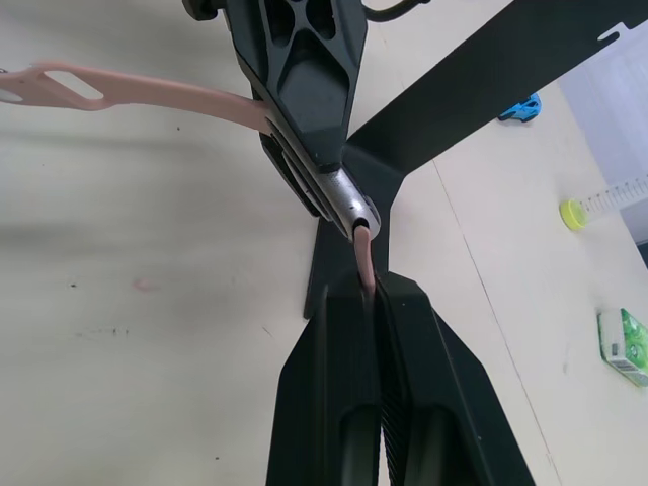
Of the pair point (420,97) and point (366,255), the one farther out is point (420,97).
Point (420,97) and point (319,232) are 98 mm apart.
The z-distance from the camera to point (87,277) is 170 mm.
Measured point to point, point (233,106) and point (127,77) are 25 mm apart.
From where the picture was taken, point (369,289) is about 83 mm away.
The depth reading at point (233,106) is 95 mm.
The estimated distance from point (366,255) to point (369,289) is 7 mm.
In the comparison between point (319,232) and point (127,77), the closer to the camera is point (127,77).
